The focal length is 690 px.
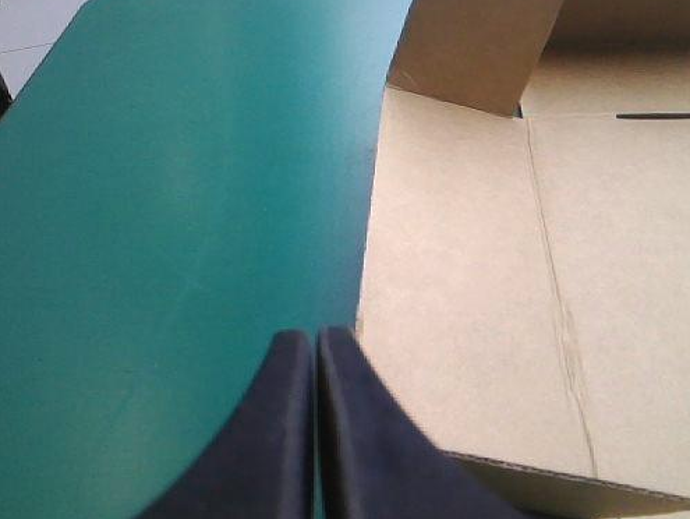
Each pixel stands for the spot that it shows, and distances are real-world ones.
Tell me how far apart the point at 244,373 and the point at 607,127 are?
0.950 feet

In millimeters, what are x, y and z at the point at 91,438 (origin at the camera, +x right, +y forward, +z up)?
(-112, 309, -79)

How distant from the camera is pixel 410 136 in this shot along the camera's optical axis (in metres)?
0.466

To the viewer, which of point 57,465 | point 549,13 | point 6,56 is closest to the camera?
point 57,465

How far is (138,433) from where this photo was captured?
1.014 feet

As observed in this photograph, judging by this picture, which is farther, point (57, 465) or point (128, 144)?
point (128, 144)

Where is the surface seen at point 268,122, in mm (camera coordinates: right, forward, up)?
(-56, 494, 100)

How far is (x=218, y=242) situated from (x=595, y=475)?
226 millimetres

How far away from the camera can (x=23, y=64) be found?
53.70 inches

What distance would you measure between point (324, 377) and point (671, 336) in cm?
28.0

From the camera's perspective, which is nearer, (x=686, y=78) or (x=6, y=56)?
(x=686, y=78)

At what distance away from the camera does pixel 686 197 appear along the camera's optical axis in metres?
0.403

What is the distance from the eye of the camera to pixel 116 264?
391mm

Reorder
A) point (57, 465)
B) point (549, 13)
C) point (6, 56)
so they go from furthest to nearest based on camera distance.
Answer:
point (6, 56) → point (549, 13) → point (57, 465)

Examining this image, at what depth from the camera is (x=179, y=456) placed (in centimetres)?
30.0

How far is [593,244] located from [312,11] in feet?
1.231

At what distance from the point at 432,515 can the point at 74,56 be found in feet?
2.025

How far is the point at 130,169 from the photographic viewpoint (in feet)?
1.511

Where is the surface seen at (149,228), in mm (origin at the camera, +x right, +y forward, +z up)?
(-118, 413, 19)

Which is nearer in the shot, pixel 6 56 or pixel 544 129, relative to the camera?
pixel 544 129

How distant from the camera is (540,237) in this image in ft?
1.266

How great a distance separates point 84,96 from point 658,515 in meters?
0.476

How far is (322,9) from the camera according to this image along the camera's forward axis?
0.637 metres
